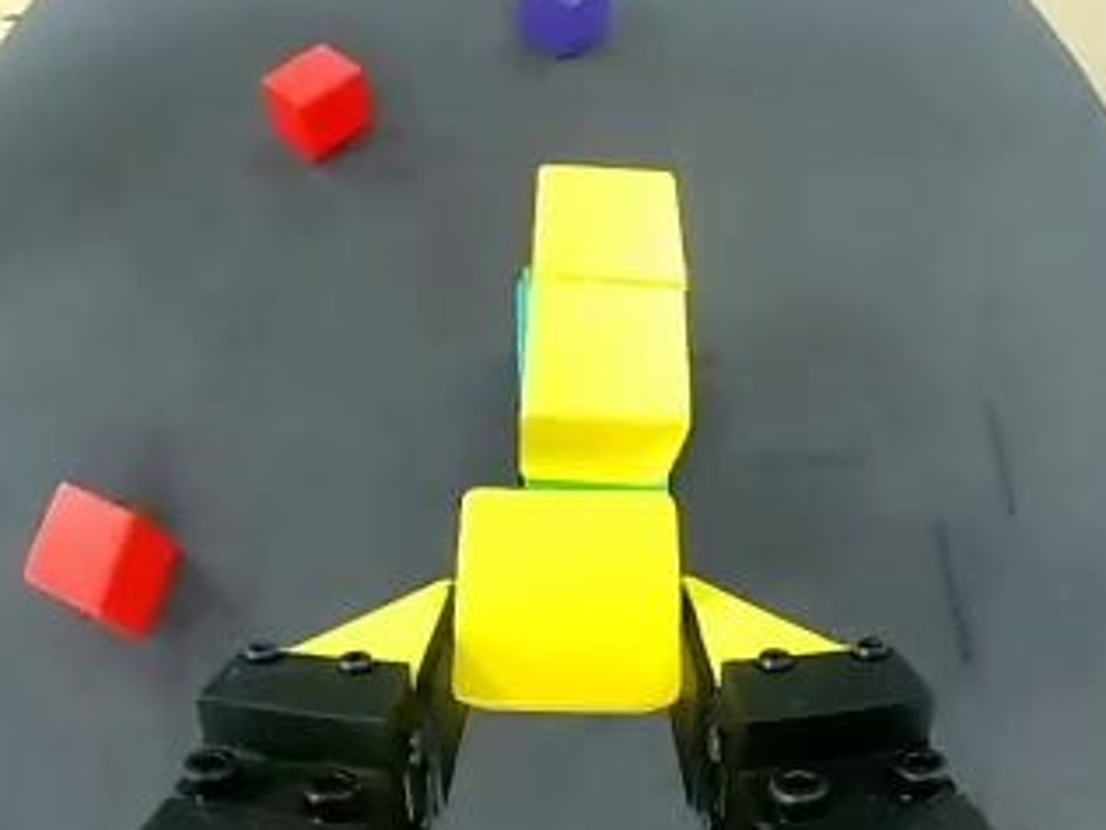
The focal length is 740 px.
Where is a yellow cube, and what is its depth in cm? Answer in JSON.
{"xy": [565, 576], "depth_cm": 9.8}
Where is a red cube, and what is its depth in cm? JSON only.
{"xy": [99, 558], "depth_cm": 15.3}
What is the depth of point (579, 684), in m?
0.092
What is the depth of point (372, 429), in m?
0.213
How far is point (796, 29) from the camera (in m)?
0.348
